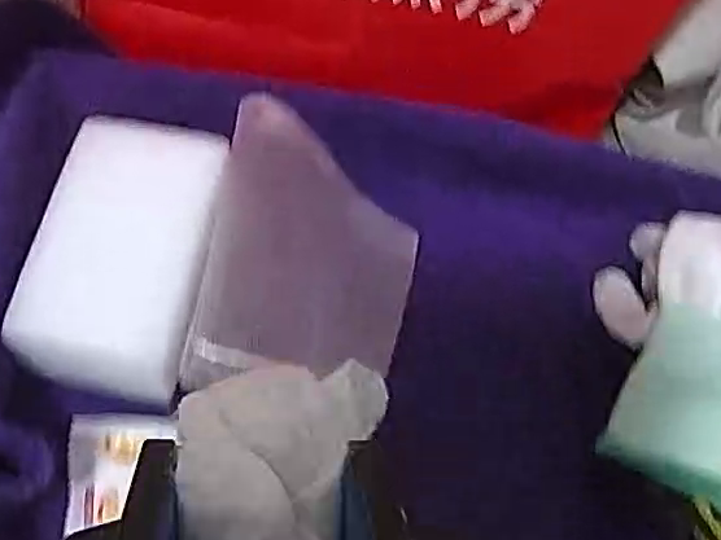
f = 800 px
How wide should I open the fingers to get around the white sponge block in cm? Format: JSON
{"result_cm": 5.1}

How far apart, point to point, are the purple towel at pixel (505, 382) and the white sponge block at pixel (109, 282) in cm? Format: JSON
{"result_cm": 14.7}

The white sponge block or the purple towel: which one is farther away from the camera? Format: JSON
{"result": "purple towel"}

